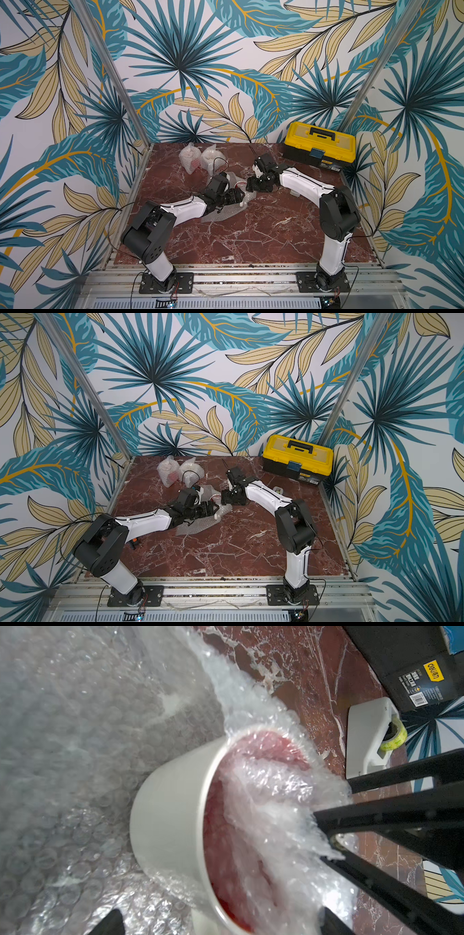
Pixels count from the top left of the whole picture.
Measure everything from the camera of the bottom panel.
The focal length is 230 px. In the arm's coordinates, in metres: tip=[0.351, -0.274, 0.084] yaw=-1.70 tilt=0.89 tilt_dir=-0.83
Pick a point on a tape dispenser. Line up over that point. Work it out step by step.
Tape dispenser: pixel (368, 736)
Where the gripper would land: (154, 886)
Offset right in the image ≈ 0.281 m
Offset up in the image ≈ 0.147 m
Image right, in the arm's axes = (cos(yaw), sin(yaw)) = (cos(-1.70), sin(-1.70)) = (-0.129, -0.992)
Image up, in the arm's axes = (-sin(yaw), cos(yaw)) = (0.992, -0.129)
Move = offset right * image right + offset up * image up = 0.281 * (-0.129, -0.992) + 0.147 * (0.992, -0.129) = (0.110, -0.298) m
New position = tip + move = (0.351, -0.274) + (0.110, -0.298) = (0.461, -0.572) m
Distance to move = sqrt(0.110^2 + (-0.298)^2) = 0.318 m
Lined up to begin with (within 0.02 m)? 0.318 >= 0.02, so no
